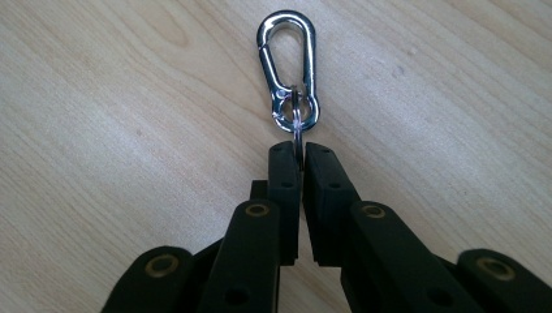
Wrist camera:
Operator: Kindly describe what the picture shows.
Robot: The picture shows a shiny silver carabiner-style clip positioned at the tips of a black gripper above a light wood-grain surface.
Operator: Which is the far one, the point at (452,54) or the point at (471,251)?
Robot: The farther one is the point at (452,54).
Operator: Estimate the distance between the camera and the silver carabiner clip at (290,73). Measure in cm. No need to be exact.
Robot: The depth is 11 centimeters.
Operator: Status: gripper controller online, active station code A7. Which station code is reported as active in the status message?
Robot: A7
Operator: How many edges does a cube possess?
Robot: Twelve edges
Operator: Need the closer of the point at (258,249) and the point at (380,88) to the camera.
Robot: The point at (258,249) is in front.
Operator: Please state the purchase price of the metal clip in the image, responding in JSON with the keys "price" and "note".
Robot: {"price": null, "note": "The purchase price cannot be determined from the image."}
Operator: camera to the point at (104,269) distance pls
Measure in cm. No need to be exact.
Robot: Around 11 centimeters.
